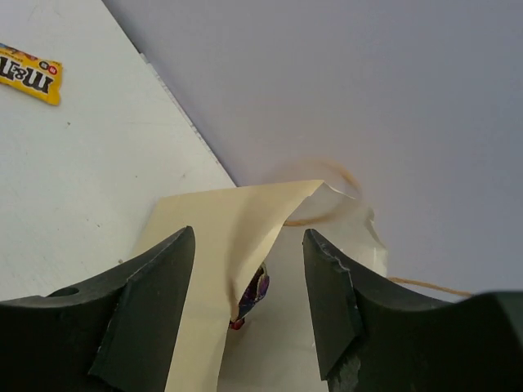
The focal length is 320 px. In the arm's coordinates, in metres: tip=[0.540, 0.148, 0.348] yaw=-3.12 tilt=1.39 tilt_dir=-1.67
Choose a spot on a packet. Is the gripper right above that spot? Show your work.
Packet: at (33, 75)
Spot straight below the gripper: (118, 313)
Offset right in the image ≈ -0.170 m
Offset up in the image ≈ 0.288 m
Image right, in the arm's axes = (cos(yaw), sin(yaw)) = (cos(-3.12), sin(-3.12)) = (-1.000, -0.022)
Image up, in the arm's axes = (-sin(yaw), cos(yaw)) = (0.022, -1.000)
Move = offset right × image right + offset up × image up = -0.170 × (-1.000, -0.022) + 0.288 × (0.022, -1.000) = (0.176, -0.284) m
Target = tip + move = (0.540, 0.148) + (0.176, -0.284) = (0.716, -0.136) m
Distance to move = √(0.176² + (-0.284)²) = 0.334 m
Lined up (within 0.02 m)? 0.334 ≥ 0.02, so no
